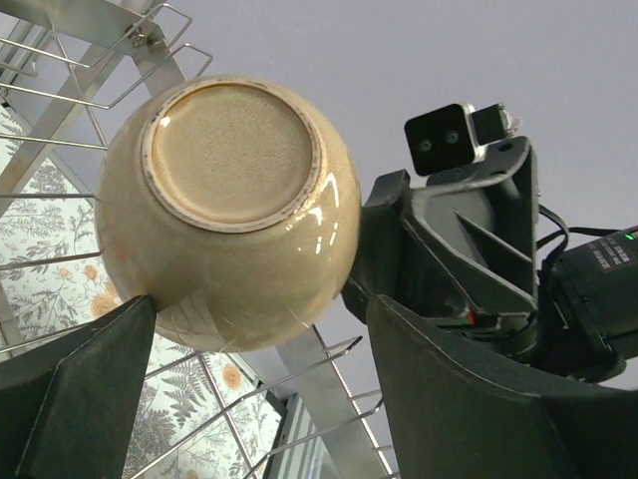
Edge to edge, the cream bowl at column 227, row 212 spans 3.8 inches.
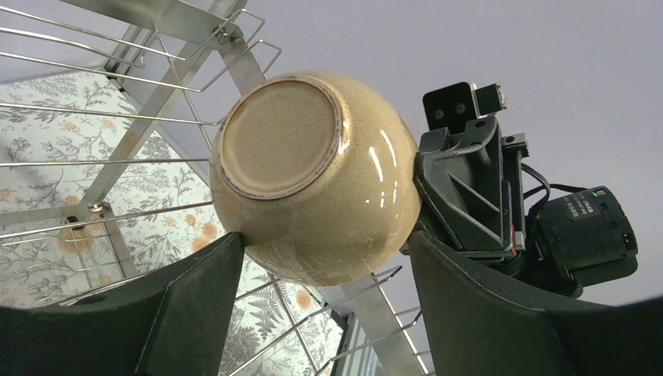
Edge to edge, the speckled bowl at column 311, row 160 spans 4.0 inches.
